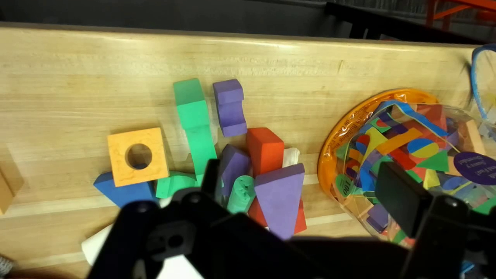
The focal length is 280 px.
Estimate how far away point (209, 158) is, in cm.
43.0
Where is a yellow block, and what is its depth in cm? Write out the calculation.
Location: (128, 175)
Endpoints: (111, 161), (164, 151)
Size in pixels = √((164 - 111)² + (161 - 151)²) = 54 px
True size ≈ 7.4 cm
Depth = focal length × true size / size in pixels = 280 × 7.4 / 54 = 38.4 cm
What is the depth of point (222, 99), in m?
0.387
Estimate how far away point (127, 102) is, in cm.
40.2
